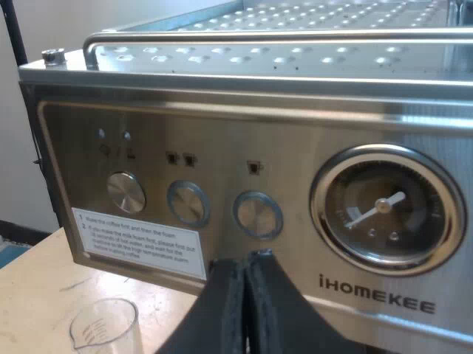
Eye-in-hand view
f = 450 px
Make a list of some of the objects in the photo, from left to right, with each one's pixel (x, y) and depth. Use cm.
1. clear measuring glass: [106, 326], 37.6 cm
2. silver espresso machine: [334, 138], 14.0 cm

